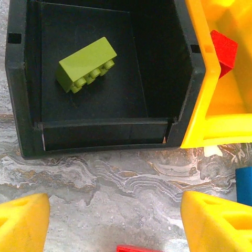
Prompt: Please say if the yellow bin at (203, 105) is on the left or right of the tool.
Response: right

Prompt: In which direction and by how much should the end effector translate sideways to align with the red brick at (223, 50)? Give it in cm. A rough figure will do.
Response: right by 11 cm

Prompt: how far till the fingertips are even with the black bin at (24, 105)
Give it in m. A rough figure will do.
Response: 0.04 m

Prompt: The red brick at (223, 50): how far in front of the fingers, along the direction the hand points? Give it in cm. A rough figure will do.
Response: 15 cm

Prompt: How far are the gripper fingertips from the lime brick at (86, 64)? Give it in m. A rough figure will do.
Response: 0.11 m

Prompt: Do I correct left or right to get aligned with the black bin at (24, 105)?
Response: left

